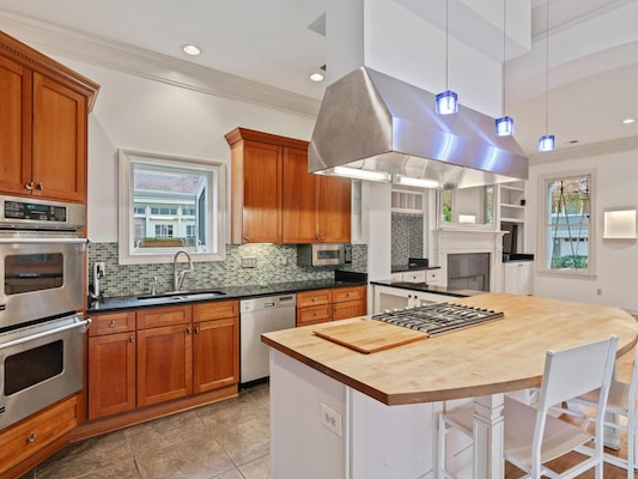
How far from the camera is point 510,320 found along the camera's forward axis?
210 centimetres

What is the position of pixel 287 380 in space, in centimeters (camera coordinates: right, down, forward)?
(-15, 67, 172)

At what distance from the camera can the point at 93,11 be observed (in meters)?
2.66

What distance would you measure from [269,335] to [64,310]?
1.44 m

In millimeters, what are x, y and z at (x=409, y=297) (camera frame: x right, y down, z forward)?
(927, 588, 3609)

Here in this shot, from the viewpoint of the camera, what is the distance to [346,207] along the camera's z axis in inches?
166

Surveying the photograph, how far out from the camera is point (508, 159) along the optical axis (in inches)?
95.9

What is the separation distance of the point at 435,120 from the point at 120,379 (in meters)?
2.77

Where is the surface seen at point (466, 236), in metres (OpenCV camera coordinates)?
(2.44, -0.05, 5.84)

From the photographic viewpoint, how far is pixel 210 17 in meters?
2.72

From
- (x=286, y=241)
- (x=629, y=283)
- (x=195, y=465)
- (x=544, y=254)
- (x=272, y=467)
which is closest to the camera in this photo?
(x=272, y=467)

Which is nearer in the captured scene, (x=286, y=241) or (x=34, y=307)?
(x=34, y=307)

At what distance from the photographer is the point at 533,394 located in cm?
241

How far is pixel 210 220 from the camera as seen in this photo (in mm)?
3709

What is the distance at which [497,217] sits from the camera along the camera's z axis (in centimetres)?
642

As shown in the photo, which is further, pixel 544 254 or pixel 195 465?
pixel 544 254

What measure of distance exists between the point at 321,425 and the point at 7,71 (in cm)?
252

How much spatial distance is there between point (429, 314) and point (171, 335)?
6.41 feet

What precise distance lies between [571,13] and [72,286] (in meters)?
4.08

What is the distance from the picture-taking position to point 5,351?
6.49 feet

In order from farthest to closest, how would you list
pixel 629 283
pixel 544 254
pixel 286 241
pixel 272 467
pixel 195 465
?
pixel 544 254
pixel 629 283
pixel 286 241
pixel 195 465
pixel 272 467

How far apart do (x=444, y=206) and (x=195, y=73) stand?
397 cm

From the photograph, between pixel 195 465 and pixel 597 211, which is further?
pixel 597 211
